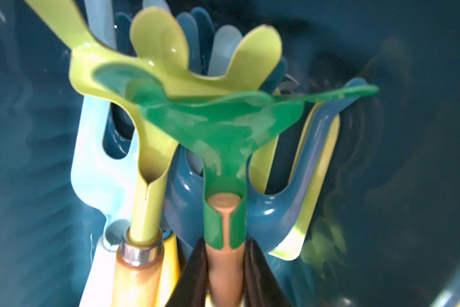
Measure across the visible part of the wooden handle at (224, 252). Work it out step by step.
Real span ≈ 1.5 cm
Edge pixels: (206, 252), (244, 252)
Span in pixels = 244 - 206 = 38 px
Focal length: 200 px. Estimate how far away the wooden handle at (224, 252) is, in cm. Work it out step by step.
Depth = focal length · real span / span in pixels = 200 · 1.5 / 38 = 7.9 cm
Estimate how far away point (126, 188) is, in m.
0.10
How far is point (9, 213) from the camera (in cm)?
10.5
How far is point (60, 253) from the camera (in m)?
0.14
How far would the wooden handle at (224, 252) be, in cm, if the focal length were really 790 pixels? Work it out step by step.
Depth = focal length · real span / span in pixels = 790 · 1.5 / 38 = 31.2 cm
